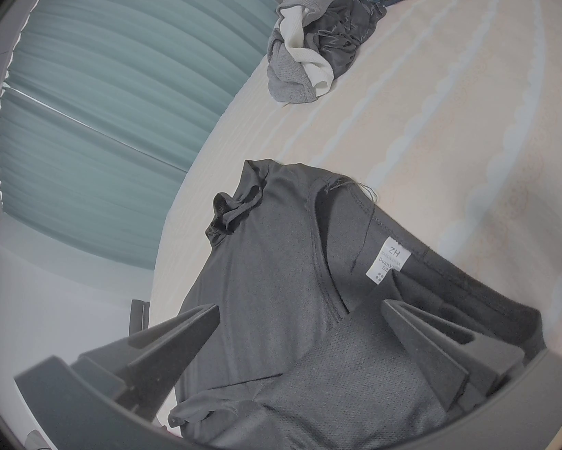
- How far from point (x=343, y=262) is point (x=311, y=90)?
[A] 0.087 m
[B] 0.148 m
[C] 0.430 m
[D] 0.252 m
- [D]
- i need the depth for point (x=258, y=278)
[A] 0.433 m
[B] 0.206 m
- [B]
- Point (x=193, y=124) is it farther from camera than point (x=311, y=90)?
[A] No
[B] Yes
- [B]
